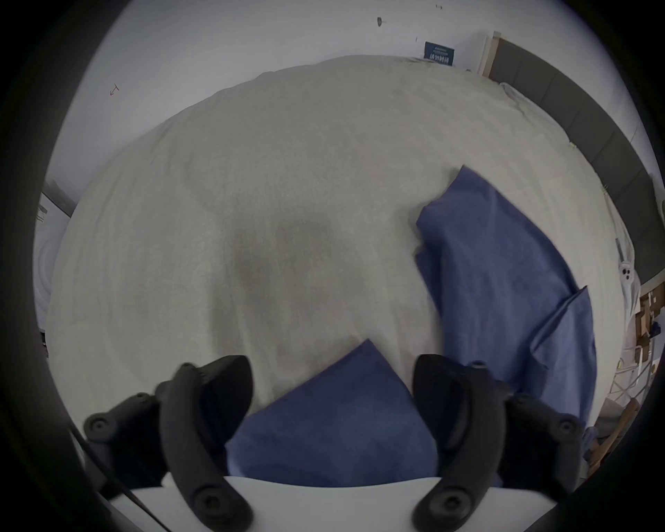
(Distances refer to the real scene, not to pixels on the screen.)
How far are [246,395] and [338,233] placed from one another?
12.1 centimetres

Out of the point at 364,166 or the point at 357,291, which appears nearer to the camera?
the point at 357,291

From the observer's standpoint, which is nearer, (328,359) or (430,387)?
(430,387)

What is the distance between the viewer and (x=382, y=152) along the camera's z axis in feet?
0.58

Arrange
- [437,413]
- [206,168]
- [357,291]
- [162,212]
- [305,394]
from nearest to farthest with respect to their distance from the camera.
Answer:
[437,413] < [305,394] < [357,291] < [162,212] < [206,168]

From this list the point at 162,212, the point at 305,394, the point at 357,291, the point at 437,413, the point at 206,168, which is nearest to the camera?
the point at 437,413

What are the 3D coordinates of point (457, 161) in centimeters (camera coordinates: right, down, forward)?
(14.1, -12.0, 17.3)

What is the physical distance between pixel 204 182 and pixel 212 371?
20.2 cm

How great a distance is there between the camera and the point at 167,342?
115 mm

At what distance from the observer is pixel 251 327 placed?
0.394ft

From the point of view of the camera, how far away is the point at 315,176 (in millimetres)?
167

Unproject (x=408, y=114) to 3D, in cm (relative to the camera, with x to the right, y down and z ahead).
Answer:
(10.9, -22.0, 21.3)

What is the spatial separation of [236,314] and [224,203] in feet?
0.35

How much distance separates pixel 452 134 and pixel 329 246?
0.795 feet

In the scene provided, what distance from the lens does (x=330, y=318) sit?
12.1 cm

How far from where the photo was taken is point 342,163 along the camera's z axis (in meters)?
0.17

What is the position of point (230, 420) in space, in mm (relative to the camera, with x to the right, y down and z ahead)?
(-45, 68, 61)

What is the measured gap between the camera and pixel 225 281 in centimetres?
13.3

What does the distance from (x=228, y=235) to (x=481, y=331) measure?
0.21 metres

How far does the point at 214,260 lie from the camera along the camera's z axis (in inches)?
5.50

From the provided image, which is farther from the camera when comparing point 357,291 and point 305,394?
point 357,291

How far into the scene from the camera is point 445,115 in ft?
0.71

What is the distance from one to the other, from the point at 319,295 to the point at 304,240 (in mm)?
42
